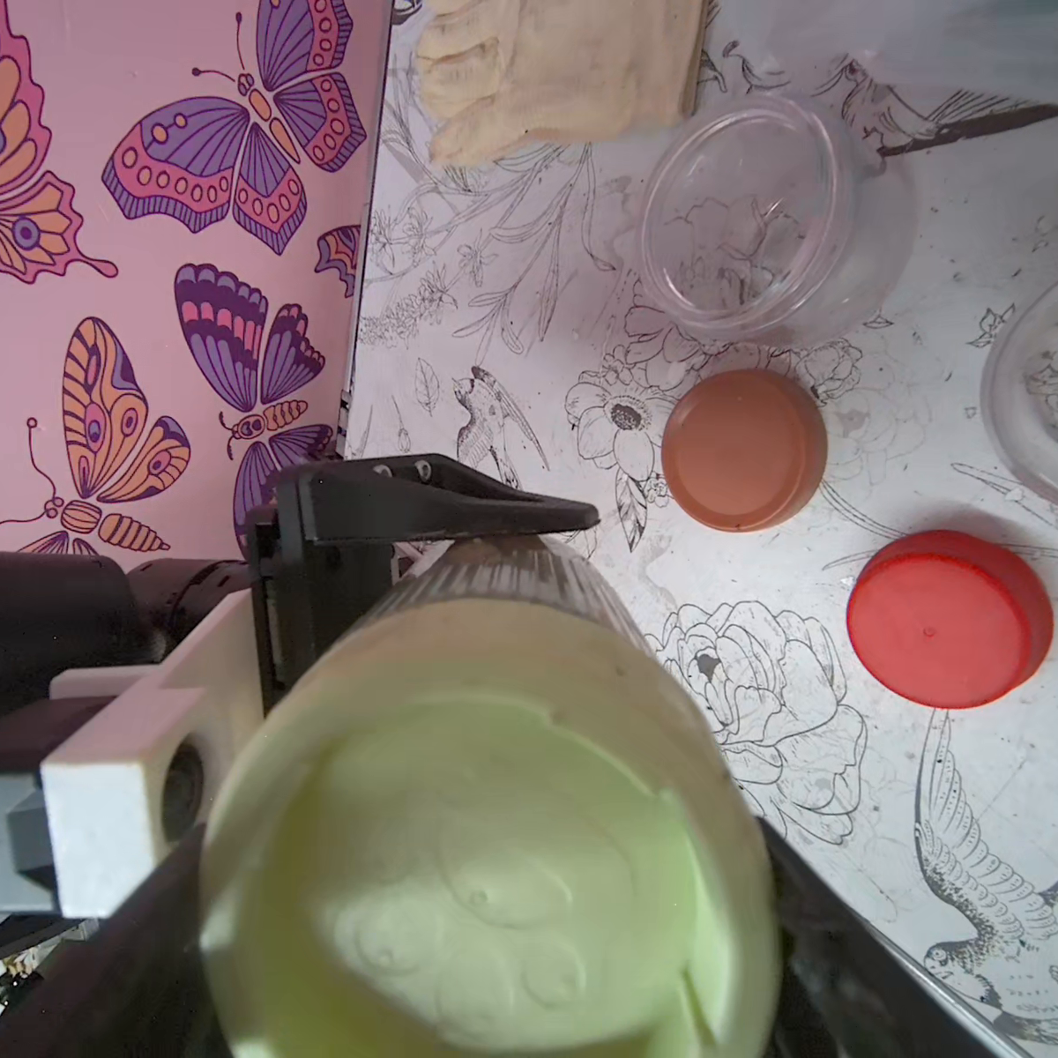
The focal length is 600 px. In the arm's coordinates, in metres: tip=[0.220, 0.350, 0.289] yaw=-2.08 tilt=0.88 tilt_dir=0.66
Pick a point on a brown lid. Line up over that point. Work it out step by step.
Brown lid: at (742, 450)
Going straight down, the gripper lands at: (478, 858)
Gap right in the picture ≈ -0.080 m (measured in the arm's xy plane; from this camera angle, the point appears right of the landing spot)
Gap up in the picture ≈ 0.051 m
Picture right, in the arm's axes = (cos(yaw), sin(yaw)) = (cos(-2.08), sin(-2.08)) = (-0.487, -0.873)
Picture up, in the arm's axes = (-sin(yaw), cos(yaw)) = (0.873, -0.487)
Move = gap right × picture right + gap up × picture up = -0.080 × (-0.487, -0.873) + 0.051 × (0.873, -0.487) = (0.083, 0.045) m
Goal = tip + move = (0.220, 0.350) + (0.083, 0.045) = (0.303, 0.395) m
Length of the move = √(0.083² + 0.045²) = 0.094 m
Lined up before moving (within 0.02 m)? 0.094 ≥ 0.02, so no
